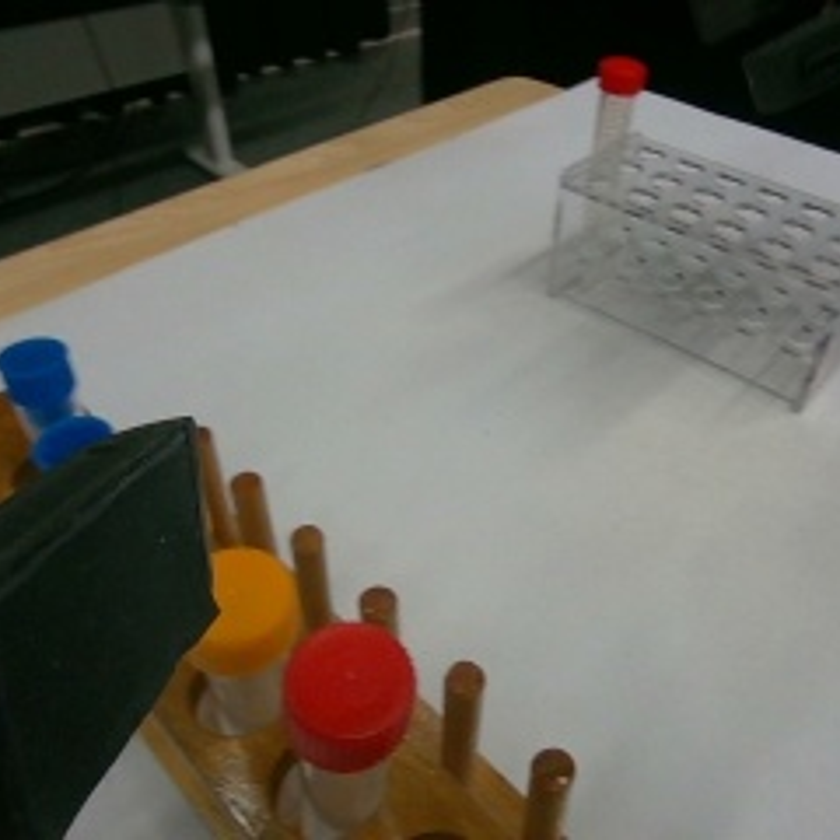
1. To bring the red cap near (351, 673) over to the red-capped test tube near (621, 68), does the robot need to move it down or up in the image?
up
2. Which side of the red-capped test tube is the red cap near (351, 673) on in the image, left or right?
left
3. would the red cap near (351, 673) travel farther from the camera or closer to it on its way to the red-capped test tube?
farther
4. Is the red cap near (351, 673) too wide to fit in a gripper that opens to 0.9 centimetres? (Y/N)
Y
